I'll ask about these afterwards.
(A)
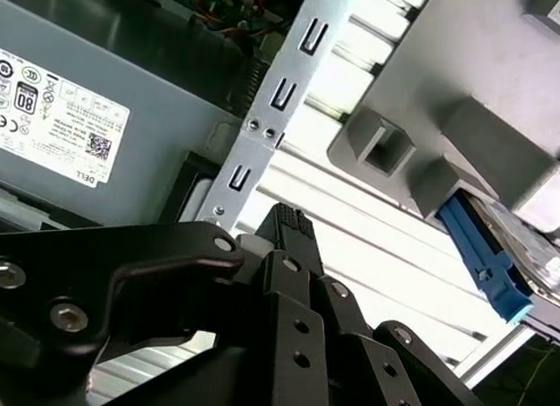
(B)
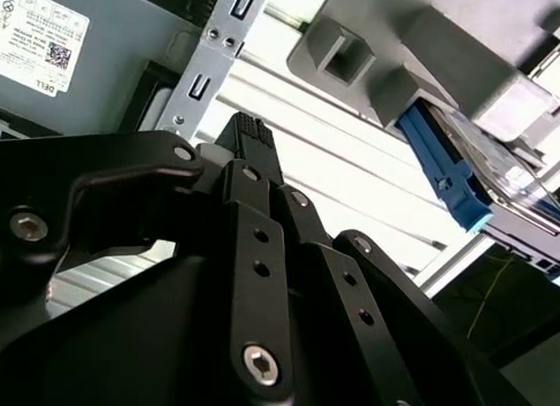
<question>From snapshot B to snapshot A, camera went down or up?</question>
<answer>up</answer>
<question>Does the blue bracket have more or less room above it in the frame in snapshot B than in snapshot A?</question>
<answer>less</answer>
